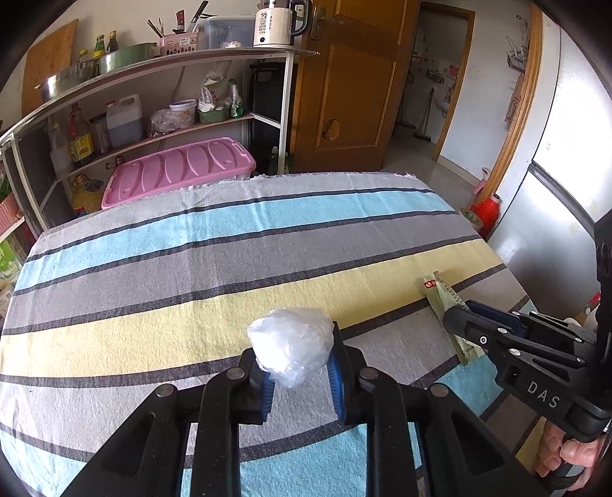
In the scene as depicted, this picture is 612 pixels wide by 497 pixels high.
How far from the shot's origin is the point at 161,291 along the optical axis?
0.146 meters

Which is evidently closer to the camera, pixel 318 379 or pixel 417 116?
pixel 318 379

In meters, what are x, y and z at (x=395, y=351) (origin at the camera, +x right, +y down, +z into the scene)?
(0.060, 0.054, 0.137)

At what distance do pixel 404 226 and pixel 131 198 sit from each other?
70.1cm

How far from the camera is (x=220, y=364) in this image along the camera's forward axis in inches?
4.73

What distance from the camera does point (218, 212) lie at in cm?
21.0

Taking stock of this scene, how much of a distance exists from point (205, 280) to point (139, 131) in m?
0.985

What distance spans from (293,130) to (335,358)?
1115mm

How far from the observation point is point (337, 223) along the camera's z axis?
0.716 feet

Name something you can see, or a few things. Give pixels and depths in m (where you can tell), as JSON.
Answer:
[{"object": "striped tablecloth", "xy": [230, 260], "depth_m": 0.173}, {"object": "wrapper", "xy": [440, 294], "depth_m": 0.153}, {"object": "red bottle", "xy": [488, 208], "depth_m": 0.882}, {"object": "crumpled clear plastic ball", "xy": [291, 342]}, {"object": "pink storage bin", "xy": [180, 170], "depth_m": 0.650}, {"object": "metal shelf rack", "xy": [161, 77]}]

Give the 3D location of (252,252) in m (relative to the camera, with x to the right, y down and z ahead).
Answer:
(-0.040, -0.012, 0.181)

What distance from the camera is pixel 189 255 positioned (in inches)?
6.72

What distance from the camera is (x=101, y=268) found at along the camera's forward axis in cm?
14.9

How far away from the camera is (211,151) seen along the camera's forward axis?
76.1 cm

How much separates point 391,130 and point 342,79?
600 mm

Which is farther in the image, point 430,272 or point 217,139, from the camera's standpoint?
point 217,139

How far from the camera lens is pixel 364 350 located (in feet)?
0.447

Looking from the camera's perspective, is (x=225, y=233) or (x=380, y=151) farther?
(x=380, y=151)
